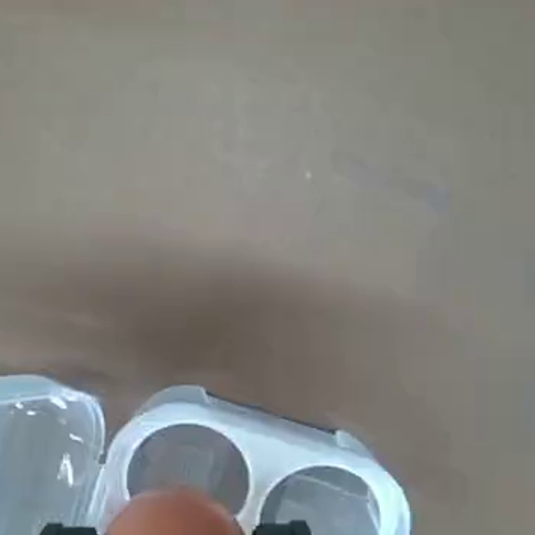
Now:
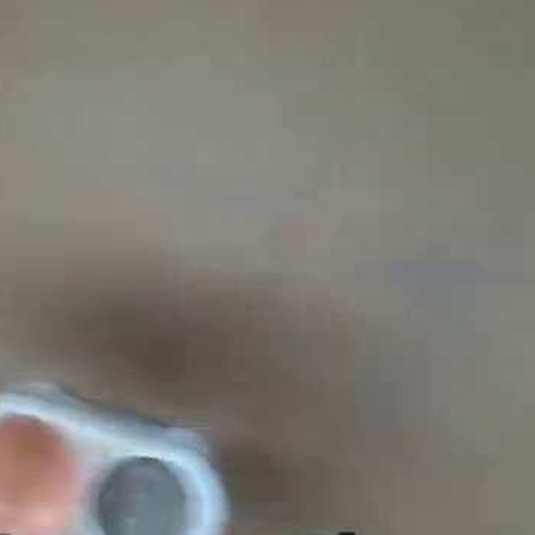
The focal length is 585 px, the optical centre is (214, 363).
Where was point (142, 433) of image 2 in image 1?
[312, 439]
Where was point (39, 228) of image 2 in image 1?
[185, 216]
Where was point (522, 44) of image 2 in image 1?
out of view
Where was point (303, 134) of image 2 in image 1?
[480, 100]
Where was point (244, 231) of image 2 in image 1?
[412, 211]
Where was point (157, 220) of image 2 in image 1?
[315, 203]
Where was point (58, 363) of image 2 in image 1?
[204, 365]
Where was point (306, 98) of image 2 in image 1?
[484, 58]
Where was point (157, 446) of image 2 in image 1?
[335, 454]
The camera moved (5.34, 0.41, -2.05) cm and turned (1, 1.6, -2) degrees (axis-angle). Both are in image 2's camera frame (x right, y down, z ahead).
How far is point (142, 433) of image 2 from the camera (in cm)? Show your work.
In image 1: (312, 439)
Lens distortion: small
Without the rotation = (312, 439) rotated by (-1, -1.6, 2) degrees = (293, 452)
Shift in x = 293 - 142 = 151 px
Pixels from centre = 293 - 214 = 79 px
Depth = (focal length · move right - pixels from centre · move ahead) / shift = (585 · 5.34 - 79 · (-2.05)) / 151 = (3123.9 - (-161.95)) / 151 = 3285.85 / 151 = 21.8 cm
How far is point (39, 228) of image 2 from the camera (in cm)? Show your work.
In image 1: (185, 216)
Lens distortion: small
Without the rotation = (185, 216) rotated by (-1, -1.6, 2) degrees = (174, 225)
Shift in x = 174 - 39 = 135 px
Pixels from centre = 174 - 214 = -40 px
Depth = (focal length · move right - pixels from centre · move ahead) / shift = (585 · 5.34 - (-40) · (-2.05)) / 135 = (3123.9 - 82) / 135 = 3041.9 / 135 = 22.5 cm
